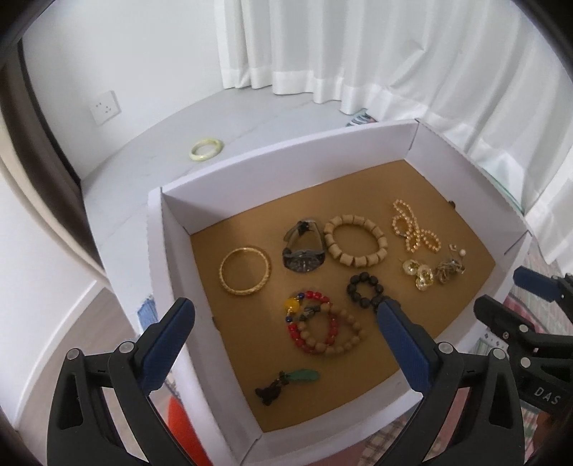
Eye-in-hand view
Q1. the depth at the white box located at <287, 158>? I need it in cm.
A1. 28.5 centimetres.

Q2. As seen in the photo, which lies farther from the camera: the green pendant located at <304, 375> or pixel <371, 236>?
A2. Pixel <371, 236>.

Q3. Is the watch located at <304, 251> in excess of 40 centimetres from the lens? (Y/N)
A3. N.

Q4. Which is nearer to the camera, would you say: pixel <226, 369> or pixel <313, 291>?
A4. Pixel <226, 369>.

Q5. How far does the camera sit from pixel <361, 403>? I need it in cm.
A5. 15.4 centimetres.

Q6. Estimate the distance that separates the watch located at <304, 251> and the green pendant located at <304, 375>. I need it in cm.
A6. 13.9 centimetres.

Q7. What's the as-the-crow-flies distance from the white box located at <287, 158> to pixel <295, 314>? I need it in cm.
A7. 19.9 centimetres.

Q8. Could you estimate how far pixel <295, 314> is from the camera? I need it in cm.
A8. 24.0 centimetres.

